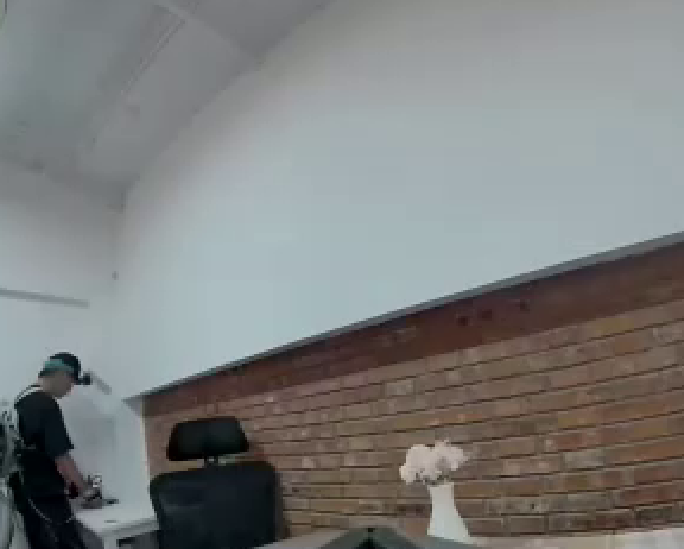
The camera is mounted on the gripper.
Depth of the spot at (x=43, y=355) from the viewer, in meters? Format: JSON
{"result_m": 2.2}
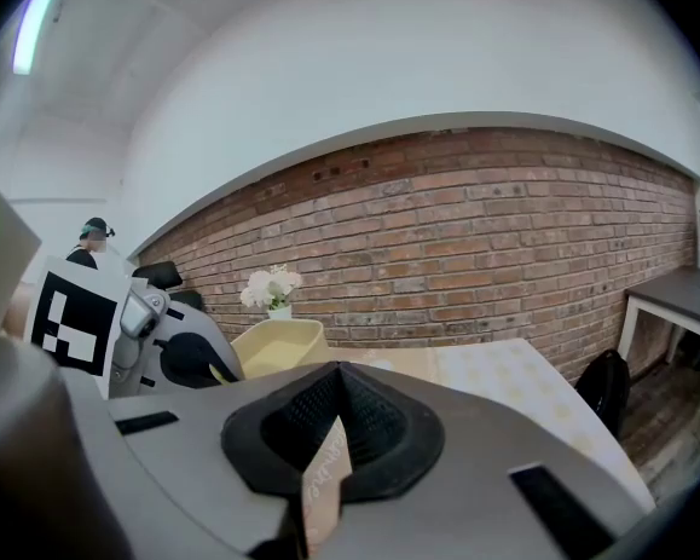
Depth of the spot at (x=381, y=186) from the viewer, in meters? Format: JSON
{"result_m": 0.6}
